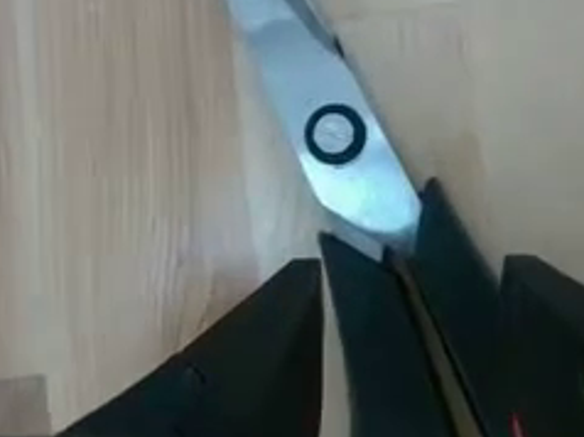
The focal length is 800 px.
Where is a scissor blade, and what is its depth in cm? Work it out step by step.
Location: (359, 182)
Opposite edges: (242, 35), (307, 1)
Span in pixels = sqrt((307 - 242)^2 + (35 - 1)^2) = 73 px
Physical span: about 1.4 cm
Depth = focal length * physical span / span in pixels = 800 * 1.4 / 73 = 15.3 cm
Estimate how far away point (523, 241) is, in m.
0.143
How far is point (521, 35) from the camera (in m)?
0.147
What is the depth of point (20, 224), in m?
0.155
